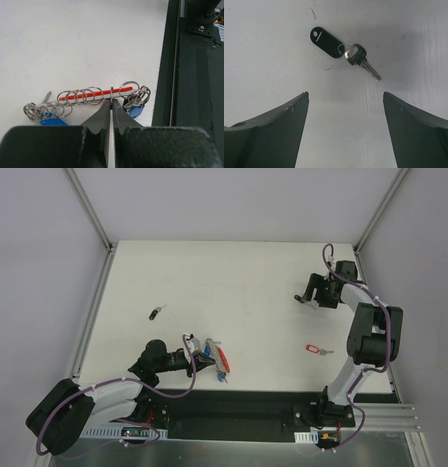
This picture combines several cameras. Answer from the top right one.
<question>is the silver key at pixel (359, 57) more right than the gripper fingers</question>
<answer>yes</answer>
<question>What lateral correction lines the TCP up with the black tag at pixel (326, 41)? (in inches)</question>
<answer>left 0.9 in</answer>
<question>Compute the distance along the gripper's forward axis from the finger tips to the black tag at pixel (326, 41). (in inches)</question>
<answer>2.7 in</answer>
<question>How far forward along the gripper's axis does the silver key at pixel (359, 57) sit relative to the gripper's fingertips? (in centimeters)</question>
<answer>5.0 cm</answer>
